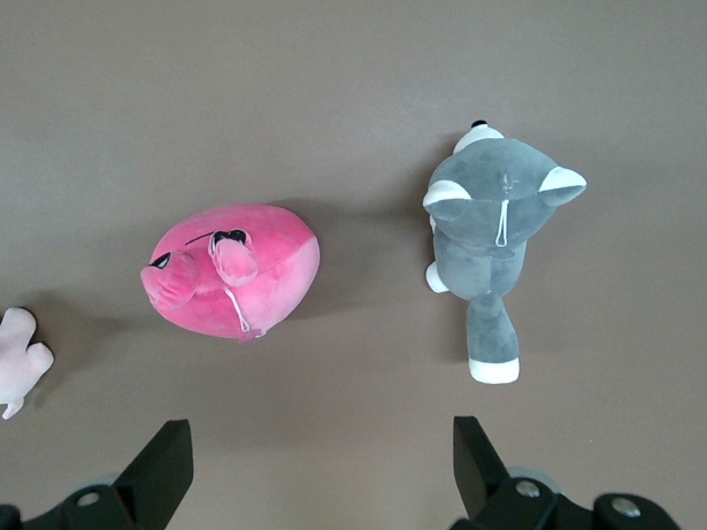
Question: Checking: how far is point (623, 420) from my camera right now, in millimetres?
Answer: Around 598 mm.

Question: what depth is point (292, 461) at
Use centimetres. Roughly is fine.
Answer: Around 63 cm.

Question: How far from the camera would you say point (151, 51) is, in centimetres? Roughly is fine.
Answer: Around 52 cm.

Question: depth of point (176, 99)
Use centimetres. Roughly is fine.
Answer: Around 53 cm.

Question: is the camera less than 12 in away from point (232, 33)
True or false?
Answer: False.

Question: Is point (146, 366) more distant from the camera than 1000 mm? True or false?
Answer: False.

